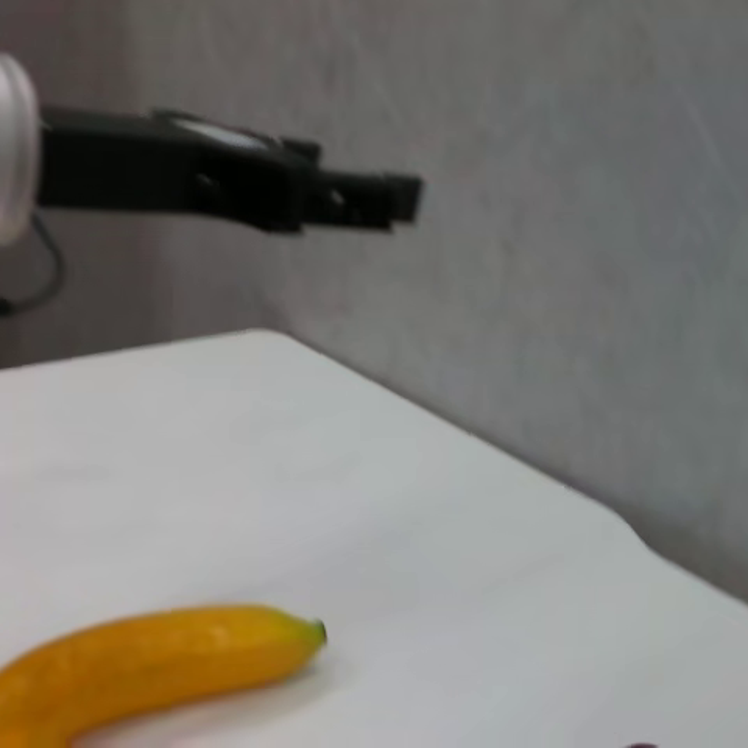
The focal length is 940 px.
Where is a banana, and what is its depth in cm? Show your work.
Pixel: (130, 669)
Edges: (111, 622), (139, 714)
Span in pixels = sqrt((139 - 111)^2 + (714 - 622)^2) = 96 px
True span: about 4.2 cm
Depth = focal length * true span / span in pixels = 940 * 4.2 / 96 = 41.1 cm
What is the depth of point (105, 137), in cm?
29.7
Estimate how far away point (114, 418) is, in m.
0.69
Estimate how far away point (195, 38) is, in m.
0.93
